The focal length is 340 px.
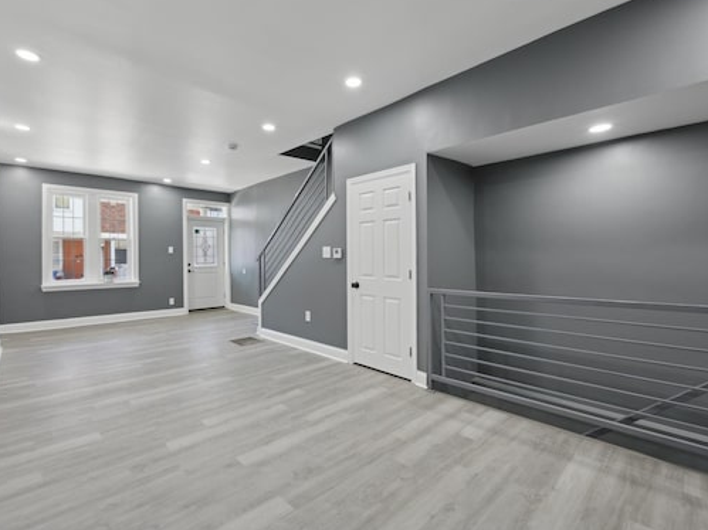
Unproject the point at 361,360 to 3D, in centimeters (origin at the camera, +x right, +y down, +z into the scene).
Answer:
(6, 109, 398)

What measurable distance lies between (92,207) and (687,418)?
8.52 m

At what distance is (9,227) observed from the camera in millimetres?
5267

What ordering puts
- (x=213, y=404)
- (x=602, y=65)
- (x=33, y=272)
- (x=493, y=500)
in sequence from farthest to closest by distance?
(x=33, y=272) → (x=213, y=404) → (x=602, y=65) → (x=493, y=500)

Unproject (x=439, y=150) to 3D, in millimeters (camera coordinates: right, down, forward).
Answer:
(786, -1086, 3321)

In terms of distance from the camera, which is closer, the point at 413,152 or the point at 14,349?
the point at 413,152

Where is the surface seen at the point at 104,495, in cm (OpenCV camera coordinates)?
(-132, 121, 172)

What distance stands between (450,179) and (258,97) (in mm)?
2145

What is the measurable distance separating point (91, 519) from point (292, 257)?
3.55 m

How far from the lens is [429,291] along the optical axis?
3.35 meters

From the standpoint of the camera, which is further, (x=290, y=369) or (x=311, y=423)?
(x=290, y=369)

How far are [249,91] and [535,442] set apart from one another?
3.76 metres

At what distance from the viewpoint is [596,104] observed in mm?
2446

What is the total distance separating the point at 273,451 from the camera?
220 cm

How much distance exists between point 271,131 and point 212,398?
3213mm

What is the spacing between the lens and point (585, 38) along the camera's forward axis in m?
2.47

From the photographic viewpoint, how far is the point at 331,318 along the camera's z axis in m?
4.33

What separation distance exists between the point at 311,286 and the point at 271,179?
3400mm

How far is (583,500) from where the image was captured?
6.24 ft

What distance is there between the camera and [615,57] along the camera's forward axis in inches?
92.8

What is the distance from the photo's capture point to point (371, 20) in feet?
7.73

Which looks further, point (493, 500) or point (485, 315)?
point (485, 315)

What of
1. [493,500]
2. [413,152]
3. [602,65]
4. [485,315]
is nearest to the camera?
[493,500]
